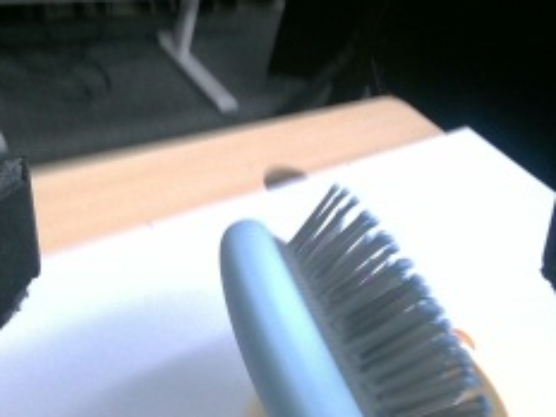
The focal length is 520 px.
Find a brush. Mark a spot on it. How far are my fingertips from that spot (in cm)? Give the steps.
Where the fingertips would meet: at (288, 176), depth ≈ 11.4 cm
Brush: at (355, 355), depth ≈ 9.7 cm
Forward = object depth - fingertip depth = 9.7 - 11.4 = -1.7 cm
Right of the fingertips ≈ 1.1 cm
Down from the fingertips ≈ 3.3 cm
Distance = sqrt(forward^2 + right^2 + down^2) = sqrt((-1.7)^2 + 1.1^2 + 3.3^2) = 3.9 cm
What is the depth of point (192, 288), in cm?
32.4
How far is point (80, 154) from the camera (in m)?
1.385
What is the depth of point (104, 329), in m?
0.287
